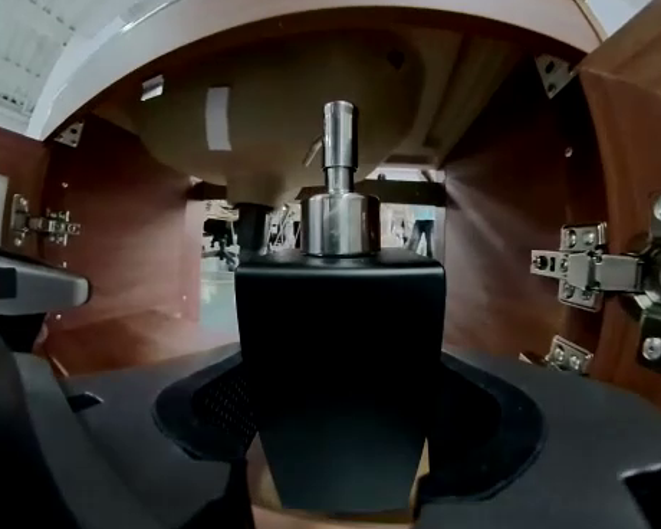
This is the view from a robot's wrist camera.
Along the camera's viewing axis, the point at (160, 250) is 15.9 inches out.
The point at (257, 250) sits 10.4 inches from the camera.
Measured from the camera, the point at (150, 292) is 15.2 inches away.
